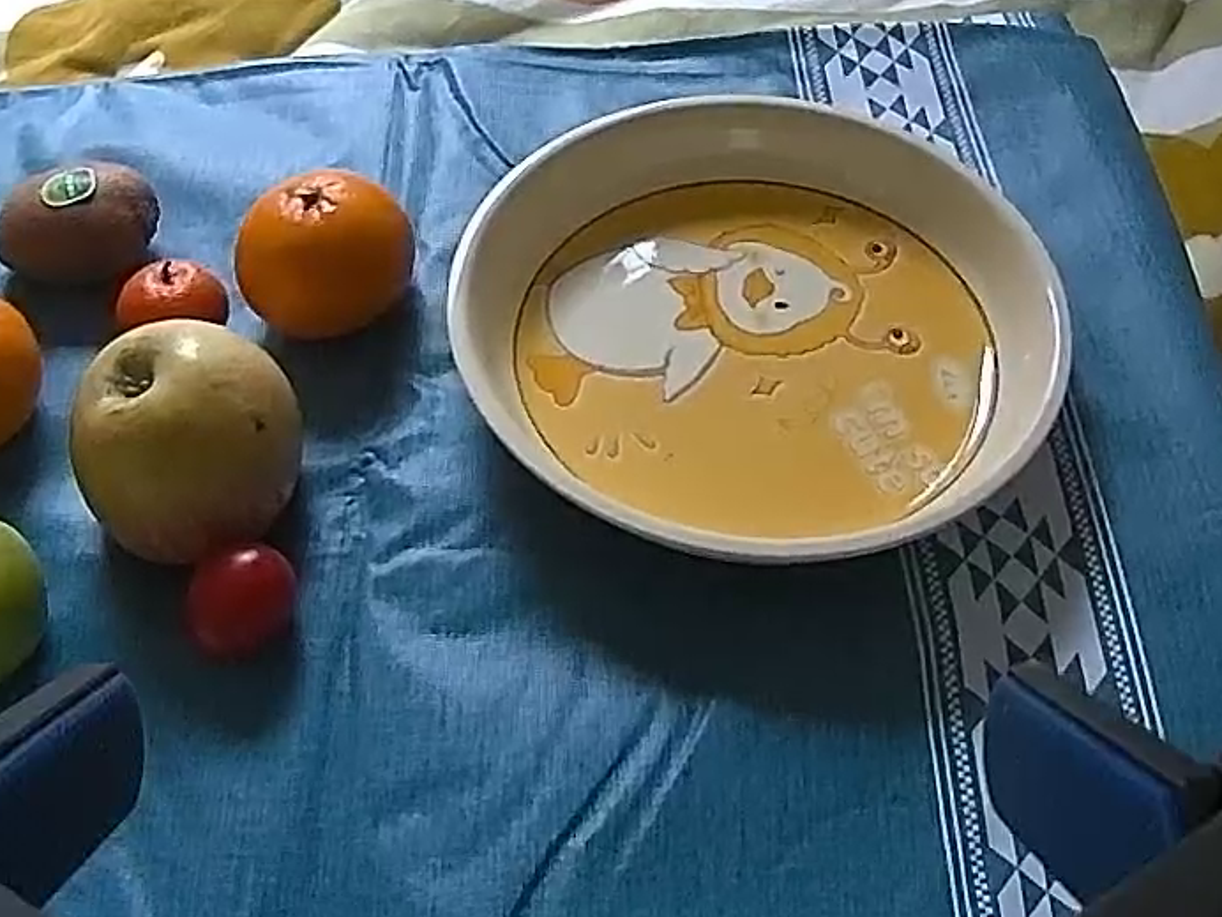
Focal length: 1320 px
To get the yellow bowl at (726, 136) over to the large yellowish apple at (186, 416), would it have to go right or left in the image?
left

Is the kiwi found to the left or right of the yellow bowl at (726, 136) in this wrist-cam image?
left

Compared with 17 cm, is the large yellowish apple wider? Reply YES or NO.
NO

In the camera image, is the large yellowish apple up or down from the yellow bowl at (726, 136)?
down

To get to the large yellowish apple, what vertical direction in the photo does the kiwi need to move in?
down

